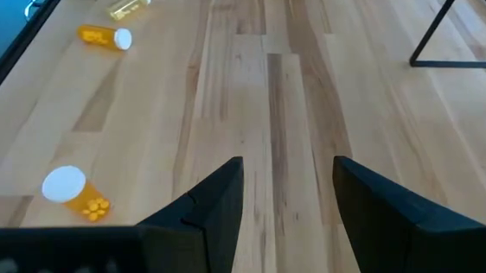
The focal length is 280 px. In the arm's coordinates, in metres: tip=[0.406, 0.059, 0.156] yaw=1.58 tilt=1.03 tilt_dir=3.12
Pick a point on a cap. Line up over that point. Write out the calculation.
Cap: pixel (64, 182)
Where the gripper would land: (269, 260)
Gap right in the image ≈ -0.152 m
Gap up in the image ≈ 0.034 m
Image right, in the arm's axes = (cos(yaw), sin(yaw)) = (cos(1.58), sin(1.58)) = (-0.009, 1.000)
Image up, in the arm's axes = (-sin(yaw), cos(yaw)) = (-1.000, -0.009)
Move = gap right × image right + gap up × image up = -0.152 × (-0.009, 1.000) + 0.034 × (-1.000, -0.009) = (-0.033, -0.152) m
New position = tip + move = (0.406, 0.059) + (-0.033, -0.152) = (0.373, -0.093) m
Length of the move = √((-0.033)² + (-0.152)²) = 0.156 m
Lined up already (within 0.02 m)? 0.156 ≥ 0.02, so no
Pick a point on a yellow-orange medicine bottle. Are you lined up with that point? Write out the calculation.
Yellow-orange medicine bottle: pixel (114, 38)
Where the gripper would land: (269, 260)
Gap right in the image ≈ -0.201 m
Gap up in the image ≈ 0.249 m
Image right, in the arm's axes = (cos(yaw), sin(yaw)) = (cos(1.58), sin(1.58)) = (-0.009, 1.000)
Image up, in the arm's axes = (-sin(yaw), cos(yaw)) = (-1.000, -0.009)
Move = gap right × image right + gap up × image up = -0.201 × (-0.009, 1.000) + 0.249 × (-1.000, -0.009) = (-0.247, -0.203) m
New position = tip + move = (0.406, 0.059) + (-0.247, -0.203) = (0.159, -0.144) m
Length of the move = √((-0.247)² + (-0.203)²) = 0.320 m
Lined up (within 0.02 m)? 0.320 ≥ 0.02, so no
